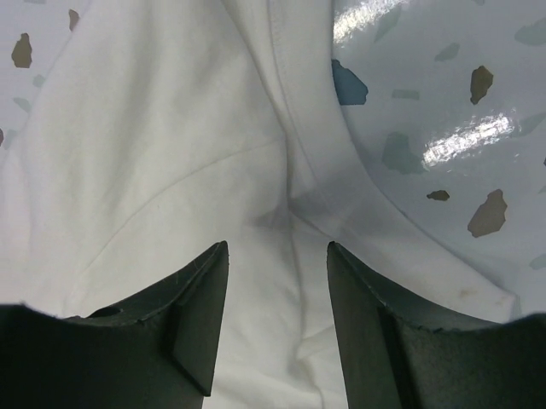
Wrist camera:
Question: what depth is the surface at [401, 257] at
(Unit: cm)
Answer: Looks like 16.0 centimetres.

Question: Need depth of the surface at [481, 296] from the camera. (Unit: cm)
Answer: The camera is 15.7 centimetres from the surface at [481, 296].

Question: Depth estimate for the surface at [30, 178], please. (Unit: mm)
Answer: Roughly 191 millimetres from the viewpoint.

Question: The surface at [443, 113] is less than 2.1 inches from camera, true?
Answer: No.

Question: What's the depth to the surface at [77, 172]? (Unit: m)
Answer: Looks like 0.178 metres.

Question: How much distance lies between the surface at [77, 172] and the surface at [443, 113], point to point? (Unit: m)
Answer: Looks like 0.179 metres.

